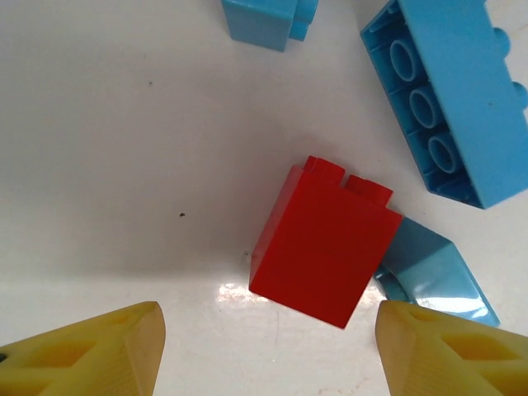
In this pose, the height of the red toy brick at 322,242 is 3 cm.
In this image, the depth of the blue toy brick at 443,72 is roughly 8 cm.
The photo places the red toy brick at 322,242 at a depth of 9 cm.
